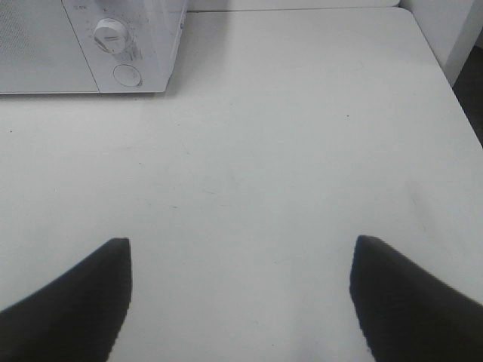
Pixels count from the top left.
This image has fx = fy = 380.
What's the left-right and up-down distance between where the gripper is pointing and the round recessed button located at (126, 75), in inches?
5.6 left, 0.3 up

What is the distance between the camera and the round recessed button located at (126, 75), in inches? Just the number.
19.7

